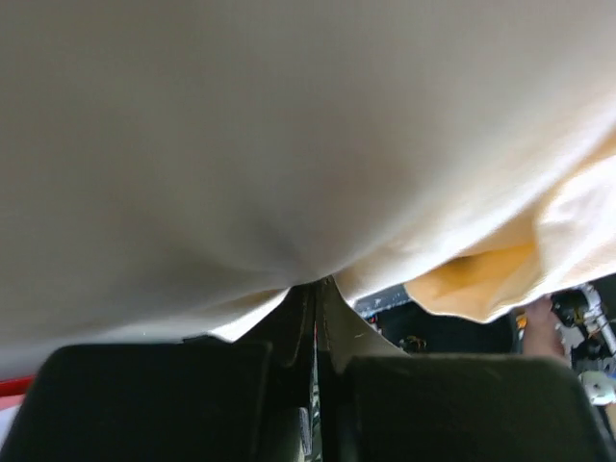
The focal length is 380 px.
Give me the depth of point <327, 322>. -> 9.2 cm
At what distance from the camera does point <510, 275> appear? -> 16.4 cm
Estimate the distance between the camera and point <518, 264>. -> 16.3 cm
From where the camera sits, does point <557, 208> lie nearer than point <324, 324>? Answer yes or no. -> No
What depth does the camera see point <320, 327> at? -> 8.9 cm
